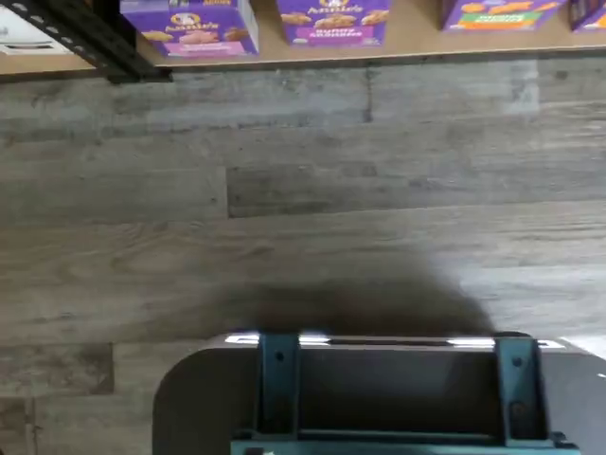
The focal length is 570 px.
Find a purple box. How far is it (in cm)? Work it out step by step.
Location: (192, 28)
Edge pixels: (136, 28), (257, 28)
Span in pixels = 257 - 136 = 121 px
Real span: about 16.0 cm
Depth = focal length * real span / span in pixels = 570 * 16.0 / 121 = 75.4 cm
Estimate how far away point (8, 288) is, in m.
0.952
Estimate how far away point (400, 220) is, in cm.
91.4
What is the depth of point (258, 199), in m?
0.929
